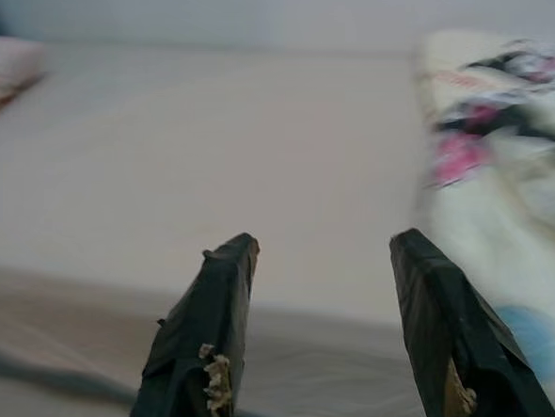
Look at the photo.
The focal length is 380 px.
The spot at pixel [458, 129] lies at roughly 19.2 inches from the camera.
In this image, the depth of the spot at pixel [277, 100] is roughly 32.3 inches.
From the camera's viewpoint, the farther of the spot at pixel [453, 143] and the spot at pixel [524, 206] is the spot at pixel [453, 143].
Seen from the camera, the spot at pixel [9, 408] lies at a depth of 33.7 inches.
